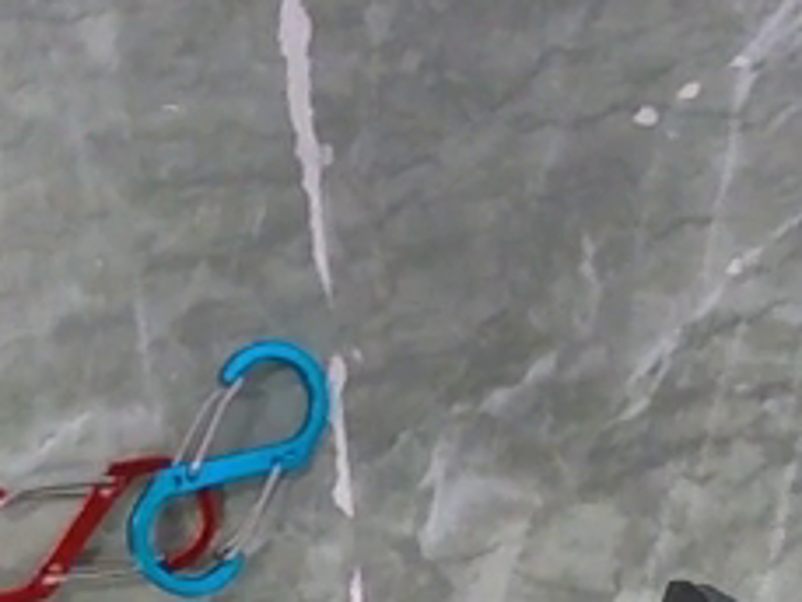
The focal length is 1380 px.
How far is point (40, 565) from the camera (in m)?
0.25
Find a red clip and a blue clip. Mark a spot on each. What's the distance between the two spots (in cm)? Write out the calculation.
Red clip: at (61, 565), depth ≈ 25.1 cm
Blue clip: at (201, 467), depth ≈ 25.1 cm
Offset across the image ≈ 3.1 cm
Depth offset = 25.1 − 25.1 = 0.0 cm
Distance = √(offset across the image² + depth offset²) = √(3.1² + 0.0²) = 3.1 cm
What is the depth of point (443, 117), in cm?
27.0
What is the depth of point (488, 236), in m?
0.27
